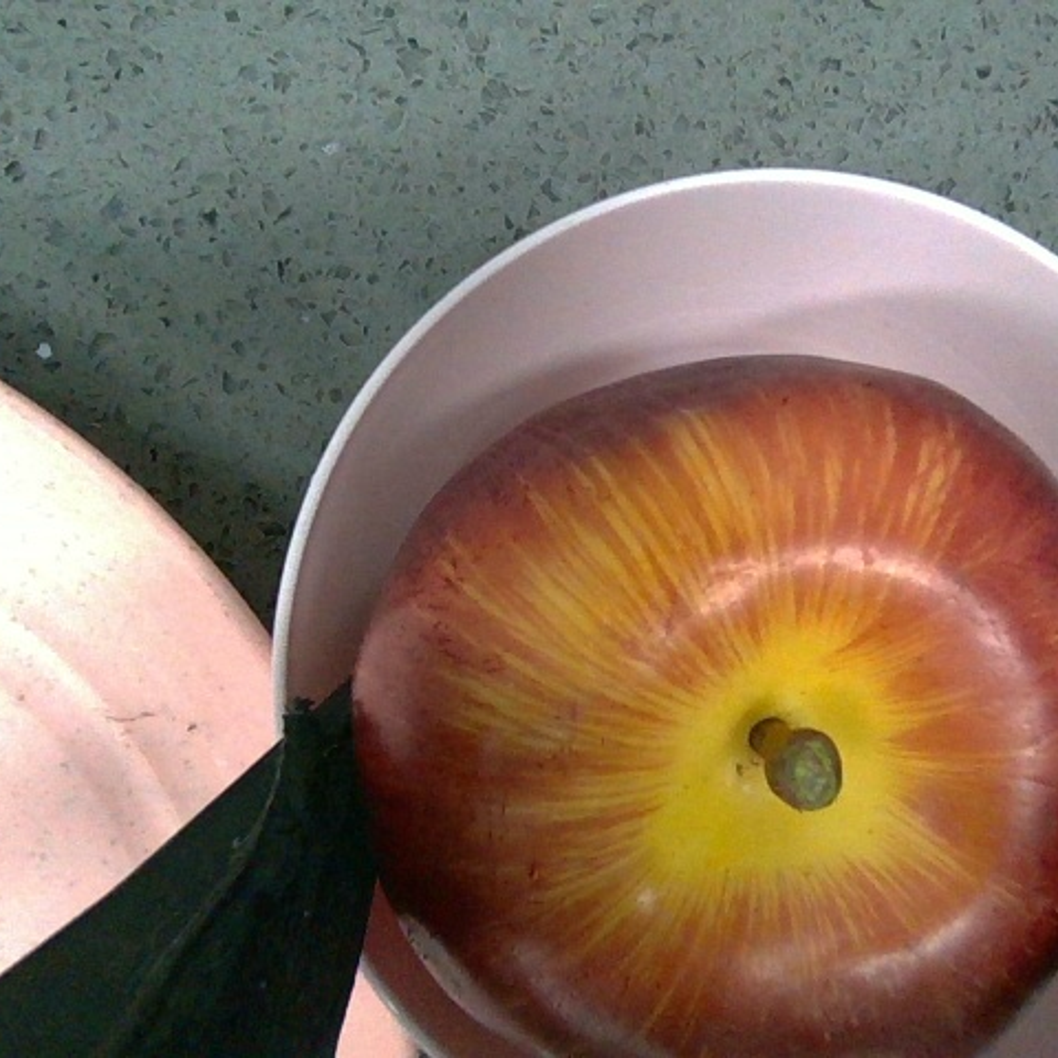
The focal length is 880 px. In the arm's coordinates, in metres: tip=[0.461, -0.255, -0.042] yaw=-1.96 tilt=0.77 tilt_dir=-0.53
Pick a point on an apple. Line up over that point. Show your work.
Apple: at (746, 704)
Going straight down, the gripper lands at: (724, 701)
Gap right in the picture ~ -0.006 m (as if seen from straight overhead; perspective puts the point's pixel right of the landing spot)
Gap up in the picture ~ -0.002 m
Picture right, in the arm's axes = (cos(yaw), sin(yaw)) = (cos(-1.96), sin(-1.96)) = (-0.379, -0.925)
Picture up, in the arm's axes = (-sin(yaw), cos(yaw)) = (0.925, -0.379)
Move = gap right * picture right + gap up * picture up = -0.006 * (-0.379, -0.925) + (-0.002) * (0.925, -0.379) = (0.000, 0.006) m
Goal = tip + move = (0.461, -0.255) + (0.000, 0.006) = (0.461, -0.249) m
Length of the move = sqrt(0.000**2 + 0.006**2) = 0.006 m
Already lined up (within 0.02 m)? 0.006 < 0.02, so yes
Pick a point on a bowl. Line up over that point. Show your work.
Bowl: at (814, 265)
Going straight down, the gripper lands at: (724, 701)
Gap right in the picture ~ 0.011 m
Gap up in the picture ~ 0.055 m
Picture right, in the arm's axes = (cos(yaw), sin(yaw)) = (cos(-1.96), sin(-1.96)) = (-0.379, -0.925)
Picture up, in the arm's axes = (-sin(yaw), cos(yaw)) = (0.925, -0.379)
Move = gap right * picture right + gap up * picture up = 0.011 * (-0.379, -0.925) + 0.055 * (0.925, -0.379) = (0.047, -0.031) m
Goal = tip + move = (0.461, -0.255) + (0.047, -0.031) = (0.508, -0.286) m
Length of the move = sqrt(0.047**2 + (-0.031)**2) = 0.056 m
Already lined up (within 0.02 m)? 0.056 >= 0.02, so no
